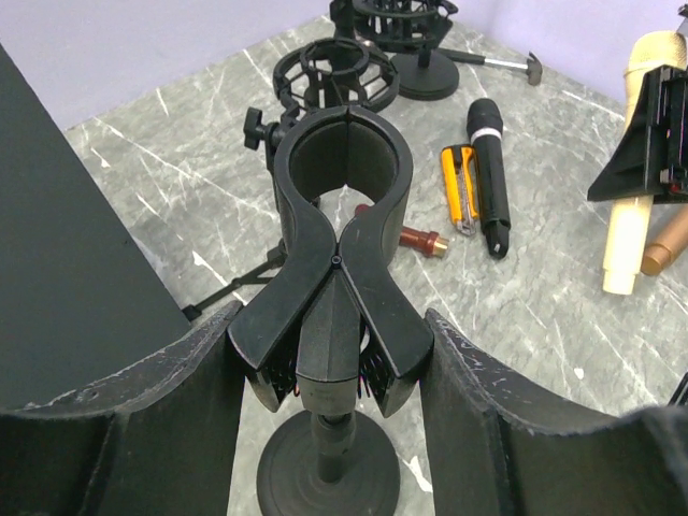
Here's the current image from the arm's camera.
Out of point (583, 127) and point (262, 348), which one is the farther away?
point (583, 127)
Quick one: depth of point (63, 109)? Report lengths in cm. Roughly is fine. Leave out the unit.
58
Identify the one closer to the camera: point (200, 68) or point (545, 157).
point (545, 157)
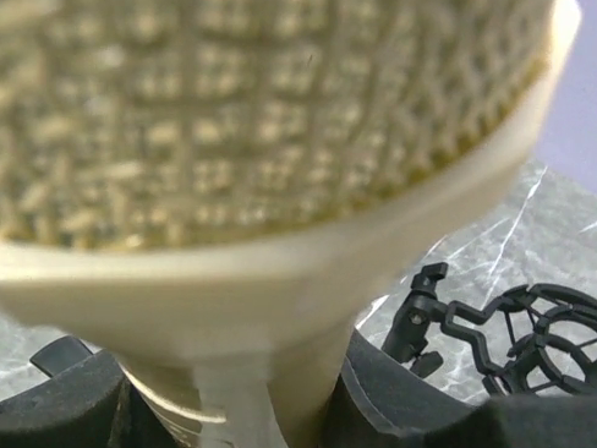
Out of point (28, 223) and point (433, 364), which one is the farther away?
point (433, 364)
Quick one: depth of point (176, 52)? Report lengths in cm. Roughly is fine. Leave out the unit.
4
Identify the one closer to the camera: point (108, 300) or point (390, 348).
point (108, 300)
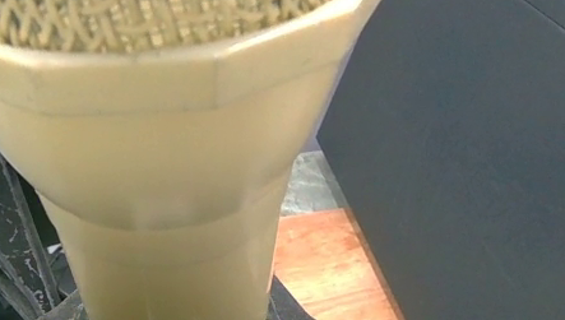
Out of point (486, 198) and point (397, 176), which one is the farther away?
point (397, 176)
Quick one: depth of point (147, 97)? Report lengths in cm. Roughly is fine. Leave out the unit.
5
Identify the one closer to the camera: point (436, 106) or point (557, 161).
point (557, 161)
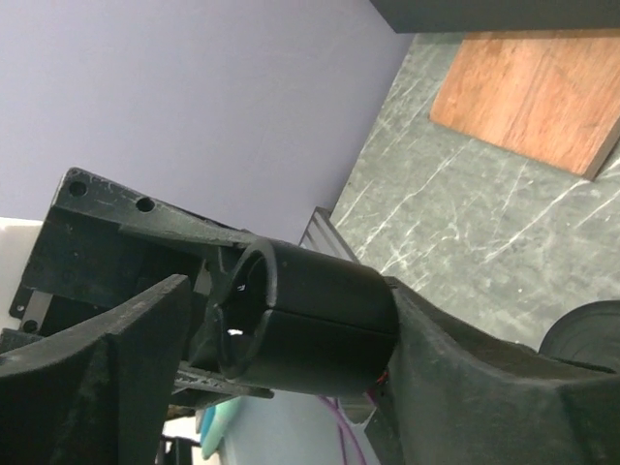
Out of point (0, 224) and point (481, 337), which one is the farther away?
point (0, 224)
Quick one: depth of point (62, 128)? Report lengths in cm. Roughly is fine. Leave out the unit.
55
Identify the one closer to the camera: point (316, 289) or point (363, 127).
point (316, 289)
